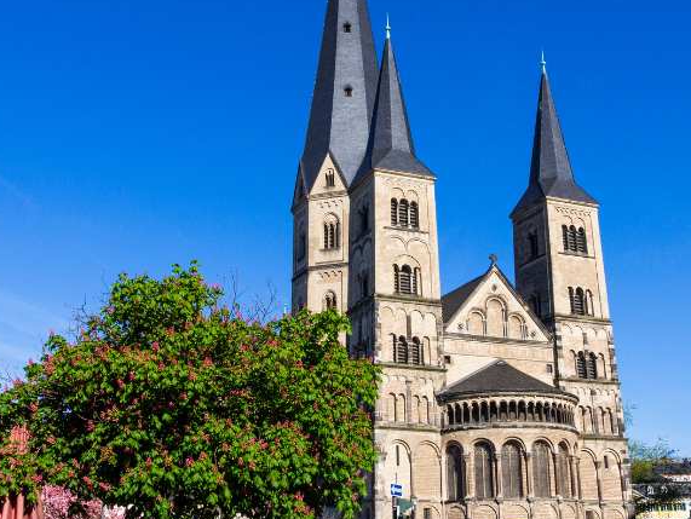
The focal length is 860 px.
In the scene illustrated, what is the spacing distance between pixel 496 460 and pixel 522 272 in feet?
61.2

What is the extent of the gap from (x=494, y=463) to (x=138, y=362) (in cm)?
3510

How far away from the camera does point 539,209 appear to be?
6418 centimetres

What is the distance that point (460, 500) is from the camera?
5095 cm

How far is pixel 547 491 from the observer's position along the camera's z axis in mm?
50767

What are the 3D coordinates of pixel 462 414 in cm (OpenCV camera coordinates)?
(720, 949, 5252)

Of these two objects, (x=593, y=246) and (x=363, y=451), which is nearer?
(x=363, y=451)

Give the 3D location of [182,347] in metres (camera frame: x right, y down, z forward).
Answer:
(-4.08, 2.21, 21.54)

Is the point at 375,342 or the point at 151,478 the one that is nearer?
the point at 151,478

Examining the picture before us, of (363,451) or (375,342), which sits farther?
(375,342)

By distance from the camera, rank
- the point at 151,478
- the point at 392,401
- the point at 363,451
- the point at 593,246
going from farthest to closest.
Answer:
the point at 593,246
the point at 392,401
the point at 363,451
the point at 151,478

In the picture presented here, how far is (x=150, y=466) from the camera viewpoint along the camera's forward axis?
802 inches

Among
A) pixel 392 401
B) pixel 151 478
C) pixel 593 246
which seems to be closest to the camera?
pixel 151 478

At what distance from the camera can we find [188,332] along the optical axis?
71.0ft

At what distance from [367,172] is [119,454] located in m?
40.9

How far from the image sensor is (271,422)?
23.1 m

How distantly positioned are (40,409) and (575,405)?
4021 cm

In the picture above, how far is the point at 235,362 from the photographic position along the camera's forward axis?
22.2m

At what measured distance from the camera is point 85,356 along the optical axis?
2138 cm

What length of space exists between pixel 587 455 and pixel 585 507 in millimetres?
4090

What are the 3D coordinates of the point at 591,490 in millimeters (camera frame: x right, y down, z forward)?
(15708, 14776, 54609)

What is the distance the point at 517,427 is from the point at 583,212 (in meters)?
20.4

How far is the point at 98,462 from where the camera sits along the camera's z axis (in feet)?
68.6
